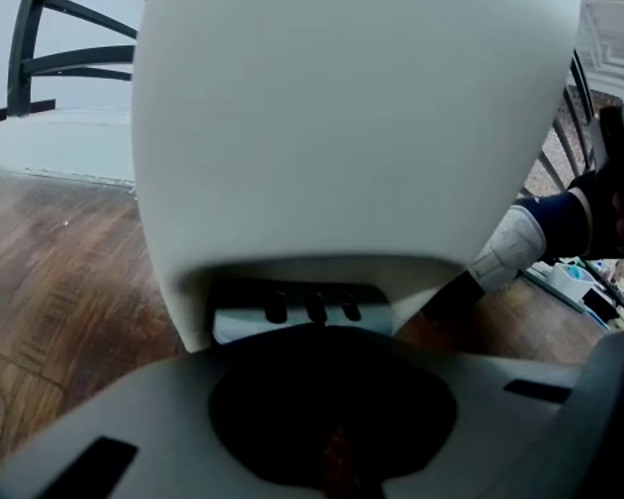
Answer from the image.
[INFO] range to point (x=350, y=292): 111 mm.
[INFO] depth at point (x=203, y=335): 107 mm.
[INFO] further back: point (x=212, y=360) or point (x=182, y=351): Point (x=182, y=351).
